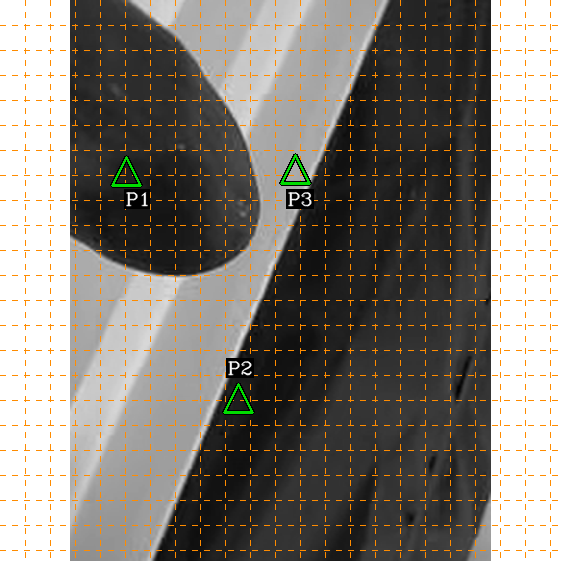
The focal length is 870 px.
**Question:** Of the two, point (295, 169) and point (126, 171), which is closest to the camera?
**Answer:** point (126, 171)

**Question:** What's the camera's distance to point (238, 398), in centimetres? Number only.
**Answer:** 30.3

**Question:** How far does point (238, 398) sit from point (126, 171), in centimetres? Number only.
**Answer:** 23.2

